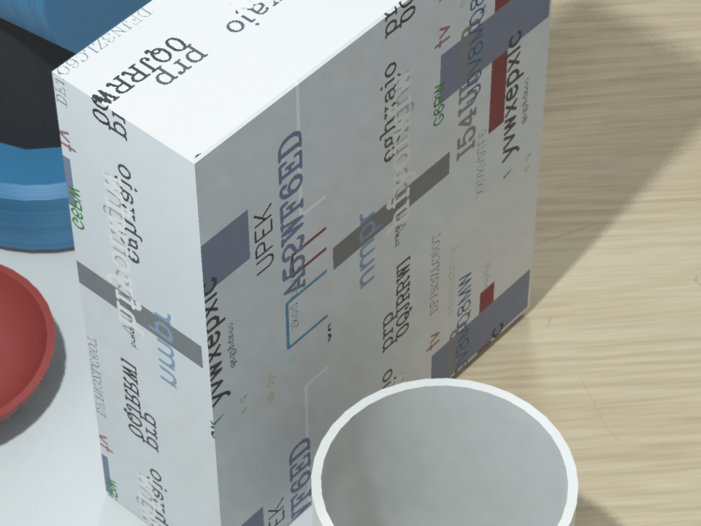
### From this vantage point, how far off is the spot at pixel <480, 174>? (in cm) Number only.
81.8

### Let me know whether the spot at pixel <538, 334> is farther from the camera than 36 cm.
Yes.

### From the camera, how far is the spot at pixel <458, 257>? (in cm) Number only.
83.6

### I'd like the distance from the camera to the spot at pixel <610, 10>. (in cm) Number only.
102.2

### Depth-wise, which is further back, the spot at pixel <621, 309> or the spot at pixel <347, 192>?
spot at pixel <621, 309>

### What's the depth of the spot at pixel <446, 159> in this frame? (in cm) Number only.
79.3

